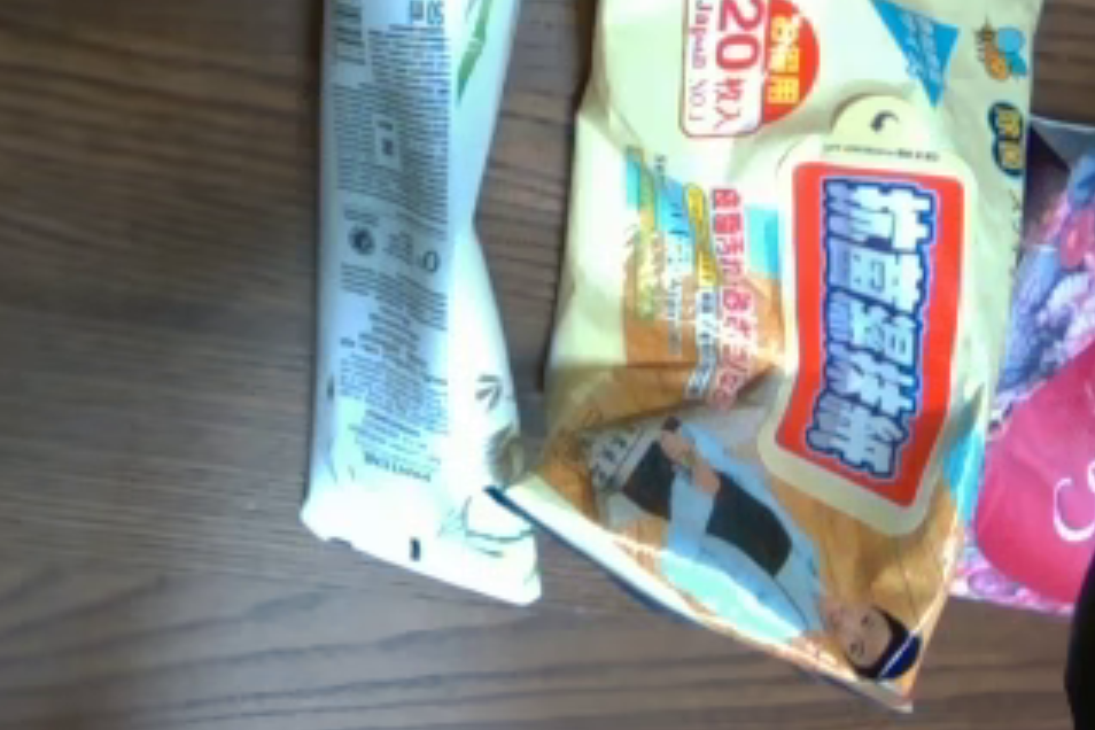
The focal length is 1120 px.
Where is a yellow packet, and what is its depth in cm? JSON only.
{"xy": [800, 118], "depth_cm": 27.7}
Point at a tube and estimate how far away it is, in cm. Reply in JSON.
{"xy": [411, 456], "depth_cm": 29.4}
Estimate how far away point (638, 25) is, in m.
0.278
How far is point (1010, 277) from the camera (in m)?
0.270
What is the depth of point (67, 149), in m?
0.302
